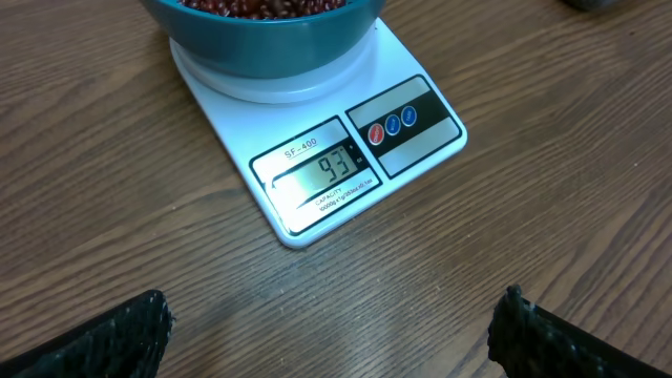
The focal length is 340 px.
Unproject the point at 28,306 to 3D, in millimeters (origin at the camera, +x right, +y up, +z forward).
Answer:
(-173, -65, 189)

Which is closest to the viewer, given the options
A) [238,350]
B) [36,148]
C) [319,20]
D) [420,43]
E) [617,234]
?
[319,20]

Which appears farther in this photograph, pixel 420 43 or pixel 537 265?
pixel 420 43

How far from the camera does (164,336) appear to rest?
94 mm

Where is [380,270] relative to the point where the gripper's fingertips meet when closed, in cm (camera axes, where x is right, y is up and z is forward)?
(2.8, -1.7, 12.1)

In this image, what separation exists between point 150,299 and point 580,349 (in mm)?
97

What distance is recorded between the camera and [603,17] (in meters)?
0.325

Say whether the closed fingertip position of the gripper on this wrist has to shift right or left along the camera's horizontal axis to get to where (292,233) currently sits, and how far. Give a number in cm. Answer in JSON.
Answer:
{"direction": "left", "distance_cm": 2.6}

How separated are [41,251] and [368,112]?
21.8cm

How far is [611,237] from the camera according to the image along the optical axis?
241 mm

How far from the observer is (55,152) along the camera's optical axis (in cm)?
22.2

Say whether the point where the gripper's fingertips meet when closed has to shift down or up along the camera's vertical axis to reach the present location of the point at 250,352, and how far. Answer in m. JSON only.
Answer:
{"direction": "down", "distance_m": 0.058}

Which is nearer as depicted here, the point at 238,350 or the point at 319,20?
the point at 319,20

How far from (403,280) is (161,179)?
170mm

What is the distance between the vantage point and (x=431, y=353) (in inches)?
7.94

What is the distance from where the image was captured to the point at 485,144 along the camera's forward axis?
25.8 cm

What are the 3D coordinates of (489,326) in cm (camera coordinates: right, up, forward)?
(9.4, -8.4, 20.9)

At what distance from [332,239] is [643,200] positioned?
0.238 meters

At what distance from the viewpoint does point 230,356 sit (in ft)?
0.624

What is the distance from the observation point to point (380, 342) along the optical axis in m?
0.201

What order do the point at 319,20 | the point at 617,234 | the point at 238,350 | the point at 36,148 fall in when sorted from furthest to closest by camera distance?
the point at 617,234
the point at 36,148
the point at 238,350
the point at 319,20

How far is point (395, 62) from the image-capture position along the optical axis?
0.249 metres

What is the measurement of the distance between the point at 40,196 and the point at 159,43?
0.136 m

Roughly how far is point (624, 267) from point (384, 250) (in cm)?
16.9

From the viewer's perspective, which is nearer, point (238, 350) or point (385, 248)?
point (238, 350)

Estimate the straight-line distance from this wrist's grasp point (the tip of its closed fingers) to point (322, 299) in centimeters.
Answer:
11.6

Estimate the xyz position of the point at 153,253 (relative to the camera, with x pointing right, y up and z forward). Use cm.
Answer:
(-11.2, -3.8, 20.5)
